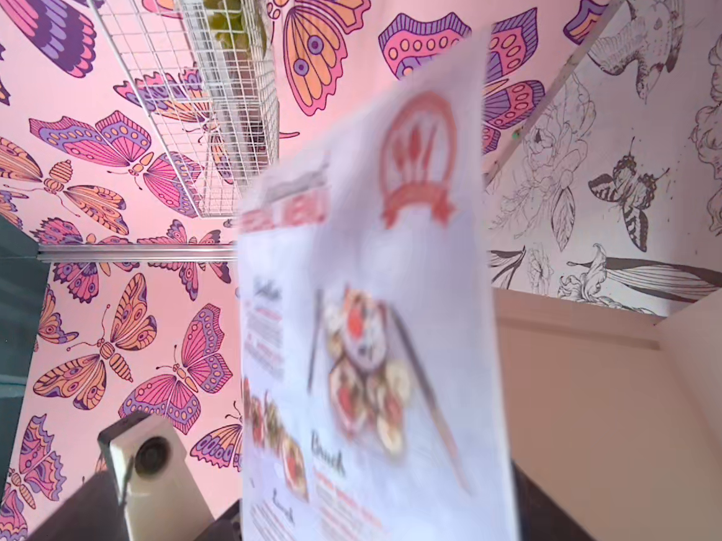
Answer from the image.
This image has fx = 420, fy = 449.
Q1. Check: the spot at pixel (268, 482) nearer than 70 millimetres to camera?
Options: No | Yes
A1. No

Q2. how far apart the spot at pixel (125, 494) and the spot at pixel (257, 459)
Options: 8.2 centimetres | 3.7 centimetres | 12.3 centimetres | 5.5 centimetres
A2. 12.3 centimetres

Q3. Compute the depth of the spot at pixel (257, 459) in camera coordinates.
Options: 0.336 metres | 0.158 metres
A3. 0.158 metres

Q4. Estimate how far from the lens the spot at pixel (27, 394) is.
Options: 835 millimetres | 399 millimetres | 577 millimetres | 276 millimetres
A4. 835 millimetres

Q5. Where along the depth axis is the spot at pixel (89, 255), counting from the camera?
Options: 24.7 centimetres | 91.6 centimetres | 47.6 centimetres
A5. 91.6 centimetres

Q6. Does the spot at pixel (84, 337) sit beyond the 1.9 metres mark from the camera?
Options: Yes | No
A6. No

